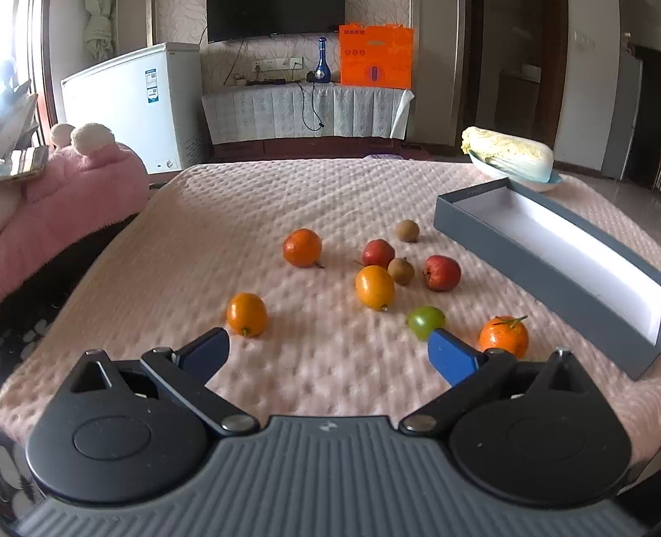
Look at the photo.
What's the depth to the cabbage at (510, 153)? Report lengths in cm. 48.7 centimeters.
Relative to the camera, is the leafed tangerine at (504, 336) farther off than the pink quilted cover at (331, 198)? Nope
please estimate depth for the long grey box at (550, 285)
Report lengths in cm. It's about 23.6 centimeters away.
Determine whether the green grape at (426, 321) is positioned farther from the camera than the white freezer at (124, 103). Nope
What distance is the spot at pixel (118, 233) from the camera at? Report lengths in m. Somewhere near 0.323 meters.
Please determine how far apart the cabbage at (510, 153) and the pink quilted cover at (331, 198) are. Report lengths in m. Around 0.366 meters.
